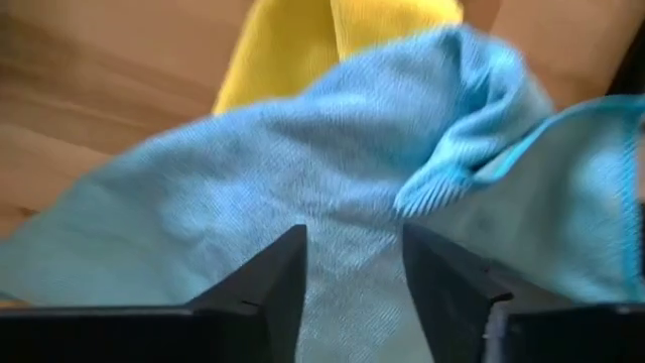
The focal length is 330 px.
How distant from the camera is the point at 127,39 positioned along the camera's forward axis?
0.542 ft

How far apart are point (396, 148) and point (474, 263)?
68 mm

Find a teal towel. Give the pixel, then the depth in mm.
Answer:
[303,182], 134 mm

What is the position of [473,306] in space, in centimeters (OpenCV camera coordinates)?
(2.9, 2.5, 6.5)

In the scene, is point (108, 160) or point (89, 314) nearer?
point (89, 314)

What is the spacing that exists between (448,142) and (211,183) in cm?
10.3

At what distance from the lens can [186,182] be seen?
0.487ft

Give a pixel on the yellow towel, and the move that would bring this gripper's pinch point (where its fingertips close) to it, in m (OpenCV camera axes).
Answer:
(303, 46), offset (-0.023, -0.087, 0.057)

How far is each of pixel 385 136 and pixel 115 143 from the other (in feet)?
0.478

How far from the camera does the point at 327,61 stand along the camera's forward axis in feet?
0.557

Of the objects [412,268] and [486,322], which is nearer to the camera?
[486,322]

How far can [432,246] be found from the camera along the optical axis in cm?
8.6

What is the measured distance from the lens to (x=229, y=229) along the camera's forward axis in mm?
142

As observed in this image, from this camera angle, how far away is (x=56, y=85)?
0.546 feet

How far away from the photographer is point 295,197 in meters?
0.135

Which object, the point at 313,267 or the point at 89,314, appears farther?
the point at 313,267

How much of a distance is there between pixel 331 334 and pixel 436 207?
0.076 meters

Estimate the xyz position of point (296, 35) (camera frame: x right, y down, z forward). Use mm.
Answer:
(-16, -73, 164)

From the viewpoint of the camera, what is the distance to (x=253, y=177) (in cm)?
13.7
